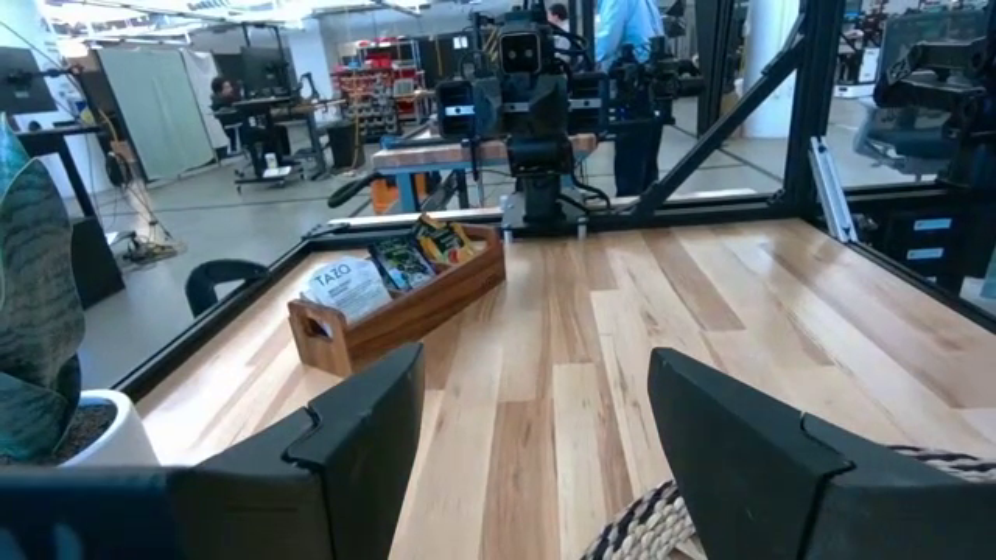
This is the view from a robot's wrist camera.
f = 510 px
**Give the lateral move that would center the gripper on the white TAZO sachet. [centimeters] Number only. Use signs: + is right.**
-15.1

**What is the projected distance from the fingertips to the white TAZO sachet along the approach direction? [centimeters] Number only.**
33.3

